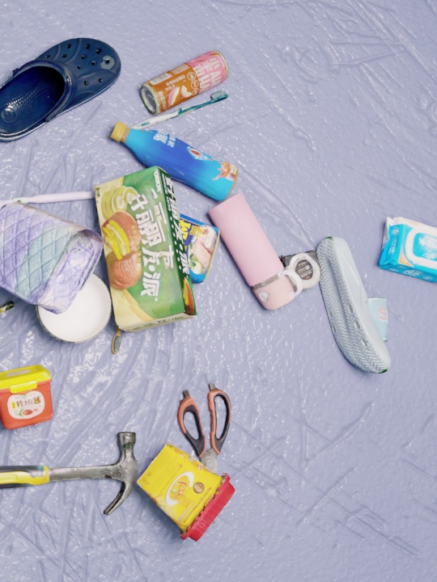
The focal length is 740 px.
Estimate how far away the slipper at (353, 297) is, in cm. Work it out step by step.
Edge pixels: (328, 236), (371, 373)
Actual span across the view ≈ 24.2 cm
Span in pixels = √((371 - 328)² + (373 - 236)²) = 144 px
Distance from the camera = focal length · actual span / span in pixels = 740 · 24.2 / 144 = 124.4 cm
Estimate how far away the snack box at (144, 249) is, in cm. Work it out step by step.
Edge pixels: (129, 174), (159, 325)
Actual span across the view ≈ 24.1 cm
Span in pixels = √((159 - 129)² + (325 - 174)²) = 154 px
Distance from the camera = focal length · actual span / span in pixels = 740 · 24.1 / 154 = 115.8 cm
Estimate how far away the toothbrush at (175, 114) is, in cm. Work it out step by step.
Edge pixels: (133, 128), (226, 93)
Actual span across the view ≈ 17.0 cm
Span in pixels = √((226 - 133)² + (128 - 93)²) = 99 px
Distance from the camera = focal length · actual span / span in pixels = 740 · 17.0 / 99 = 127.1 cm
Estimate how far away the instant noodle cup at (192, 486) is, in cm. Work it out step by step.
Edge pixels: (149, 464), (217, 516)
Actual span across the view ≈ 13.1 cm
Span in pixels = √((217 - 149)² + (516 - 464)²) = 86 px
Distance from the camera = focal length · actual span / span in pixels = 740 · 13.1 / 86 = 112.7 cm
